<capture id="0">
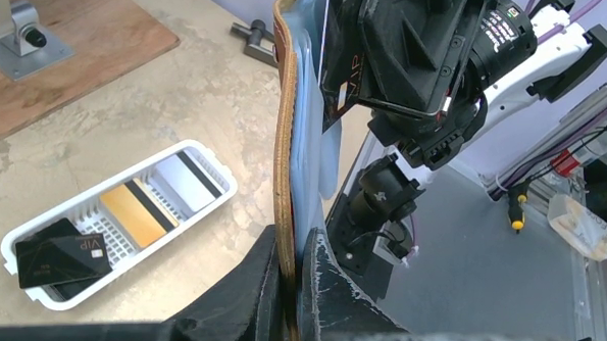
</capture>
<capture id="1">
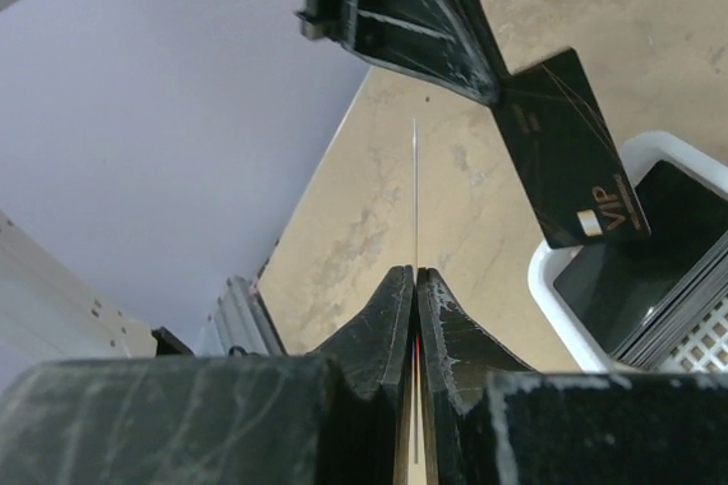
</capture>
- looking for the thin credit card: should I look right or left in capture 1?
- right
